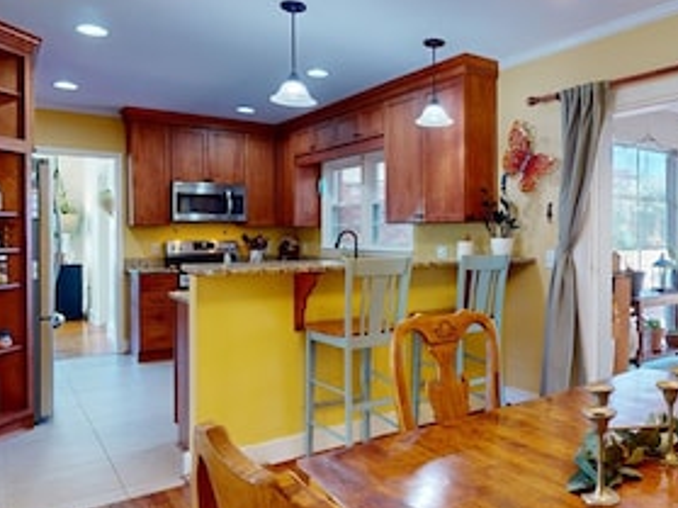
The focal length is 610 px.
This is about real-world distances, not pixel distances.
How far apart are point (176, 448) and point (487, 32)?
10.00ft

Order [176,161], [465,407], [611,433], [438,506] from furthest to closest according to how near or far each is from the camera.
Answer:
1. [176,161]
2. [465,407]
3. [611,433]
4. [438,506]

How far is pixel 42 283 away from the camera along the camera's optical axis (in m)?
4.53

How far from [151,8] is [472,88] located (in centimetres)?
200

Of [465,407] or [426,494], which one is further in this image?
[465,407]

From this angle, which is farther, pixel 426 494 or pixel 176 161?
pixel 176 161

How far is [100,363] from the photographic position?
6.31m

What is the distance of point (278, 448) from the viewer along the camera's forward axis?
3.43 metres

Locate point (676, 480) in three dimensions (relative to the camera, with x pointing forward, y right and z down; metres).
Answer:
(1.13, 0.68, 0.46)

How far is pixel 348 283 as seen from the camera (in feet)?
9.52

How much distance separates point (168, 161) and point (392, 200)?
8.75 feet

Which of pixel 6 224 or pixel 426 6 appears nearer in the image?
pixel 426 6

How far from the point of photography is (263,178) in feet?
22.9

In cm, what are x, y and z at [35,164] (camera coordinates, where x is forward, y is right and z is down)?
(451, -192, -60)

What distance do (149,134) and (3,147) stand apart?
2.39 meters

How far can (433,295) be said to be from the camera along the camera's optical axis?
3.81 meters

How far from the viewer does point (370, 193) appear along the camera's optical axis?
5.80 m

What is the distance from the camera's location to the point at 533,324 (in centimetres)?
391

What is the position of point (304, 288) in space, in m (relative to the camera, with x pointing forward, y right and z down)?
(3.39, -0.14, 0.18)

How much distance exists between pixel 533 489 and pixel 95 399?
4.42m

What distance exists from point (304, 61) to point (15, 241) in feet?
7.20

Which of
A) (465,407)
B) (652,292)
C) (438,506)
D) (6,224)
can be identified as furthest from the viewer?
(652,292)

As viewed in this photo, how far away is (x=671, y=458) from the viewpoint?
120 cm
